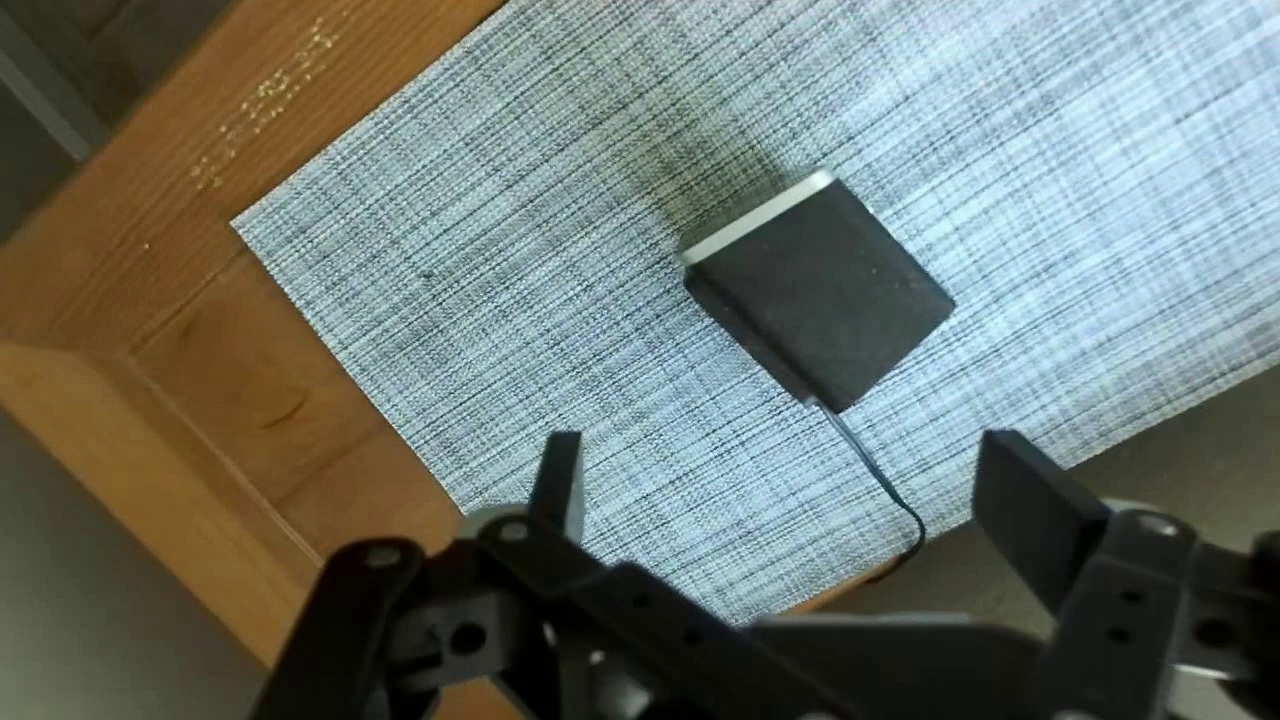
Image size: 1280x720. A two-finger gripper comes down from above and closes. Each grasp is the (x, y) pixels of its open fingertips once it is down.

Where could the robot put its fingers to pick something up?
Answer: [[749, 369], [886, 205]]

